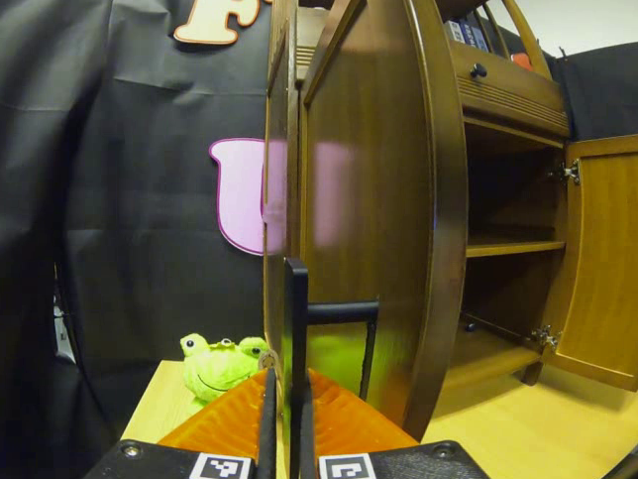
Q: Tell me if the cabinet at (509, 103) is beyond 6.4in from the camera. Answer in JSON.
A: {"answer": true}
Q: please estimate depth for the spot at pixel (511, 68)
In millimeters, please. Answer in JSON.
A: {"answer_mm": 384}
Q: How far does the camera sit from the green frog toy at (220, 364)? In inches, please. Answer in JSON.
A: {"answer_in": 16.2}
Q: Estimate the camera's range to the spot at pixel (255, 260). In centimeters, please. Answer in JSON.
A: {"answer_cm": 76.7}
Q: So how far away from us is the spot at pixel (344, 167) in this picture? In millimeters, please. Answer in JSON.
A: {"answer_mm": 233}
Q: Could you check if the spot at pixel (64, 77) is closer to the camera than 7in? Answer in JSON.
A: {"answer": false}
